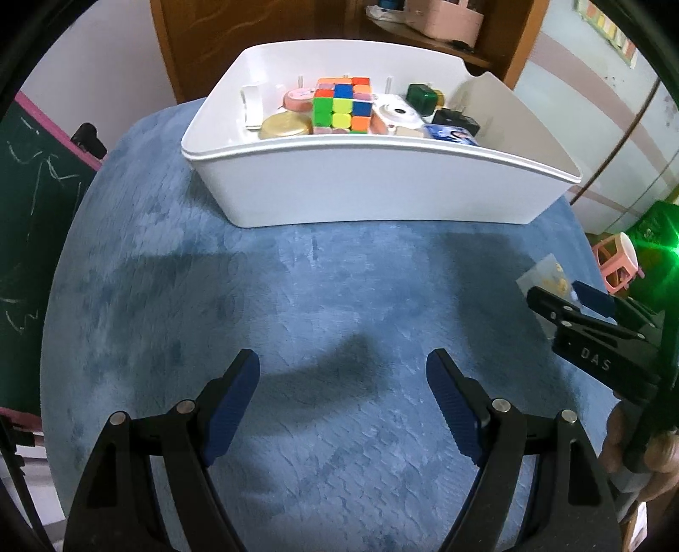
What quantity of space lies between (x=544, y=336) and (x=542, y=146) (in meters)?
0.181

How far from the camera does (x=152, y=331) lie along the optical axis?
15.1cm

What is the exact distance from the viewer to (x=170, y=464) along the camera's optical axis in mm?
46

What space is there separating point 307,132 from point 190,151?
148mm

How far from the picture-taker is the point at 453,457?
13.0 cm

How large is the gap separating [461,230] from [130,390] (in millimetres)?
289

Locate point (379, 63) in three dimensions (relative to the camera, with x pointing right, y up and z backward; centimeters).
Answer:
(4.8, 27.5, -23.6)

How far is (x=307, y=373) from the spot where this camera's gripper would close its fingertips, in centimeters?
3.3

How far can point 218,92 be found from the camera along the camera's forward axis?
14.7cm

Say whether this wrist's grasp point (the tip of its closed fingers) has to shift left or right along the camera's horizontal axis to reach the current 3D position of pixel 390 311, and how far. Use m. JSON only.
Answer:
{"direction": "right", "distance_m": 0.033}

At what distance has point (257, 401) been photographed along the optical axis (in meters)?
0.140

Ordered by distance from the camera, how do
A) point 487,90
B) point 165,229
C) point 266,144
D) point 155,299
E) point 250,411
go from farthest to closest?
point 487,90 > point 165,229 > point 155,299 > point 250,411 > point 266,144

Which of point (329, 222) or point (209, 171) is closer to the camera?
point (209, 171)

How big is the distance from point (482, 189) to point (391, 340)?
12.4cm

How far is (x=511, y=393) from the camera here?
147 mm

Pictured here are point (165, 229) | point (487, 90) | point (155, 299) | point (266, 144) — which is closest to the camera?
point (266, 144)

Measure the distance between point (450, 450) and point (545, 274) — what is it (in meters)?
0.149

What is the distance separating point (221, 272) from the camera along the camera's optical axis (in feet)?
0.563

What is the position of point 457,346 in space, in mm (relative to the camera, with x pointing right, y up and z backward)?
(78, -41, -160)

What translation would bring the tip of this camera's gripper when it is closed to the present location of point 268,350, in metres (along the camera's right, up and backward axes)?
(-0.044, -0.005, -0.023)

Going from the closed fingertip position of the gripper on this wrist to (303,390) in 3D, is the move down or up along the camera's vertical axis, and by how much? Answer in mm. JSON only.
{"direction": "down", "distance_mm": 27}

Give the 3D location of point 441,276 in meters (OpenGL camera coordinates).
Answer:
(0.073, 0.006, -0.180)

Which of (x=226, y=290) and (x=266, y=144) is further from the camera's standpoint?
(x=226, y=290)

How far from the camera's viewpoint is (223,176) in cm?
13.0

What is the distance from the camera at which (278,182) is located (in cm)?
14.3

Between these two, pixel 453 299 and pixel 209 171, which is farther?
pixel 453 299

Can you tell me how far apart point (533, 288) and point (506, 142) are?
183mm
